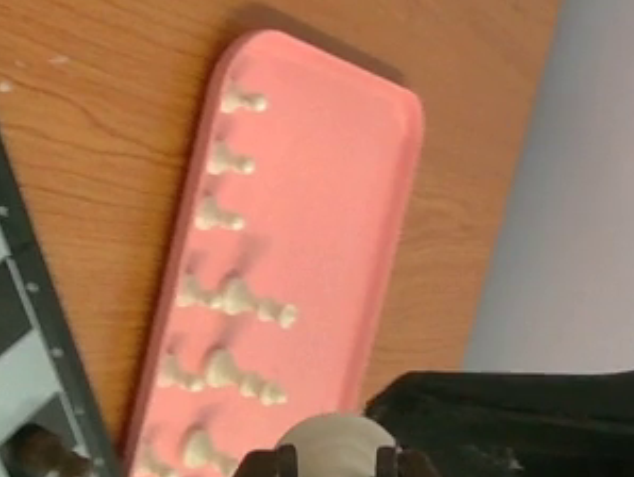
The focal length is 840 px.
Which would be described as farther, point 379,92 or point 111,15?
point 379,92

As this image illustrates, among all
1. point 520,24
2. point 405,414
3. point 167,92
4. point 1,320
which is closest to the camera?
point 405,414

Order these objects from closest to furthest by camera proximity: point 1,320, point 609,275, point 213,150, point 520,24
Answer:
1. point 1,320
2. point 213,150
3. point 520,24
4. point 609,275

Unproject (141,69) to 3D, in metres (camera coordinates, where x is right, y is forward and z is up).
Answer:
(-0.071, 0.334, 0.068)

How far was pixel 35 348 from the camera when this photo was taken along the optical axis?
304 mm

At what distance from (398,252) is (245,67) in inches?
9.83

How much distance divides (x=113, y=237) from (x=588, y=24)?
2.096 ft

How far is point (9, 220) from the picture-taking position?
278mm

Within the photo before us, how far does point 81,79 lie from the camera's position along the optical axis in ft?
1.01

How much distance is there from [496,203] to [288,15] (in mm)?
400

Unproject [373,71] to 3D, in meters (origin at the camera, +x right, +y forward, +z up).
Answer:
(0.034, 0.499, 0.101)

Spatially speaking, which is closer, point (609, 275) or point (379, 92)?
point (379, 92)

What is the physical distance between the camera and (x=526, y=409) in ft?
0.42

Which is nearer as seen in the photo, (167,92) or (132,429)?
(167,92)

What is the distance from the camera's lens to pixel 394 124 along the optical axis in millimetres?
533

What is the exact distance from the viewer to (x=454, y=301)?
72.9cm

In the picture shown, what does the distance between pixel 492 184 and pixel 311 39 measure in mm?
350

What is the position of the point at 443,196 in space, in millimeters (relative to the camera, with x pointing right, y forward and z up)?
(99, 646, 33)

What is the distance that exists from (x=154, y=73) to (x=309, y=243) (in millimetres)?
170

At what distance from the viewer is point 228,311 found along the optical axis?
1.386 ft

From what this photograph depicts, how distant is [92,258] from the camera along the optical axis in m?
0.34

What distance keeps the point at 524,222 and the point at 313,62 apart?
47.3 centimetres

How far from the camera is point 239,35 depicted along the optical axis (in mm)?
380
